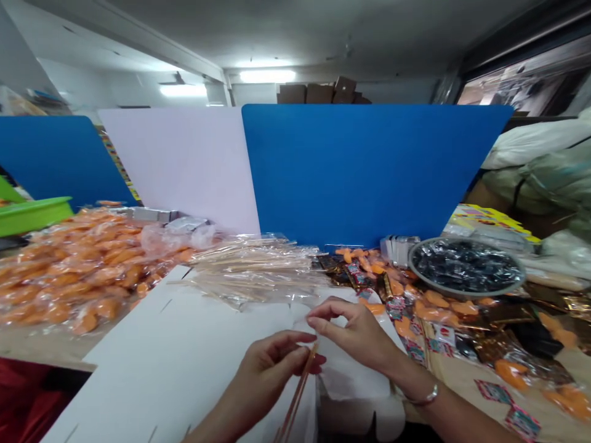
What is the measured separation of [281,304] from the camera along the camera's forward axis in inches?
18.64

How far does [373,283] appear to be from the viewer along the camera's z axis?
1.803ft

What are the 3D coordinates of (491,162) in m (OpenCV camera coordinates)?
(1.198, -0.479, 1.109)

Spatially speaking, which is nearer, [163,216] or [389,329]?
[389,329]

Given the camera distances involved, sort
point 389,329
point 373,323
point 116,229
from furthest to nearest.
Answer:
point 116,229, point 389,329, point 373,323

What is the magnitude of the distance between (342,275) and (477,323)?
0.342 m

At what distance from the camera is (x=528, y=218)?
1.146 m

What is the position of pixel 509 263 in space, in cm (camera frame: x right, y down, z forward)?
(53.6, 13.9, 45.4)

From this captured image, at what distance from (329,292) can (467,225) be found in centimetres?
83.7

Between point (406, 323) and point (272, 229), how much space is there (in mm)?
507

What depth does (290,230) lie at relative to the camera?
0.677 meters

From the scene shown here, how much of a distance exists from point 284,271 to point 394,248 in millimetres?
339

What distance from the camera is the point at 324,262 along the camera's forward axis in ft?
2.137

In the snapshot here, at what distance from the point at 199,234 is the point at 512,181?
1641mm

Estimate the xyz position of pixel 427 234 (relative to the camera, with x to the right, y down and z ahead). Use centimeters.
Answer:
(43.8, 5.9, 61.5)

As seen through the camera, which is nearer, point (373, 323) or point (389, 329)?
point (373, 323)

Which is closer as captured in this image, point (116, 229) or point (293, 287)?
point (293, 287)

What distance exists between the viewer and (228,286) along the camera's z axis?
20.49 inches

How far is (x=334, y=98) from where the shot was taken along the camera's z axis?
323.6 centimetres

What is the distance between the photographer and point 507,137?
1.031 meters

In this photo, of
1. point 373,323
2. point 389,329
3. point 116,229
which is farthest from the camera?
point 116,229

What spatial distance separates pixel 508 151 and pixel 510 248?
0.802 metres

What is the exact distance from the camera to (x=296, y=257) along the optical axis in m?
0.605
